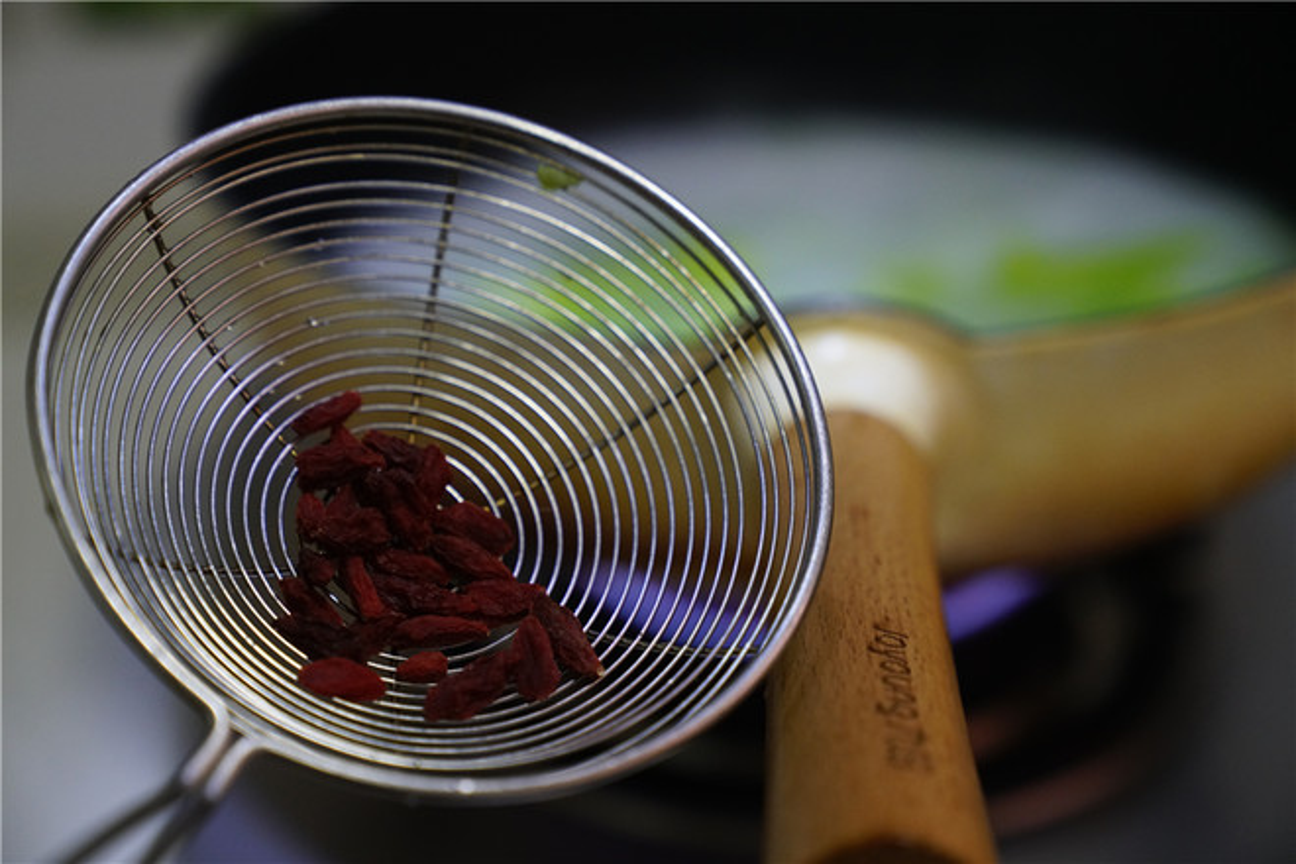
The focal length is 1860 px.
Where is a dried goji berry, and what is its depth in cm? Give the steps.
Position in the image: (436, 631)
Endpoints: (391, 637), (487, 629)
Size in pixels = sqrt((487 - 391)^2 + (637 - 629)^2) = 96 px
Physical size: about 1.4 cm
Depth = focal length * physical size / size in pixels = 1860 * 1.4 / 96 = 27.1 cm
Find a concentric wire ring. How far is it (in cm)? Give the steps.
Position in the image: (456, 360)
Endpoints: (55, 295), (821, 554)
Size in pixels = sqrt((821 - 55)^2 + (554 - 295)^2) = 809 px
Physical size: about 13.3 cm
Depth = focal length * physical size / size in pixels = 1860 * 13.3 / 809 = 30.6 cm
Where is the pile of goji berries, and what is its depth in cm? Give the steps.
Position in the image: (411, 580)
Endpoints: (293, 423), (529, 698)
Size in pixels = sqrt((529 - 293)^2 + (698 - 423)^2) = 362 px
Physical size: about 5.5 cm
Depth = focal length * physical size / size in pixels = 1860 * 5.5 / 362 = 28.3 cm
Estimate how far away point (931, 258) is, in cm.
40.6
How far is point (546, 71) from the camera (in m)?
0.424
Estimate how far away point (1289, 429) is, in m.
0.352
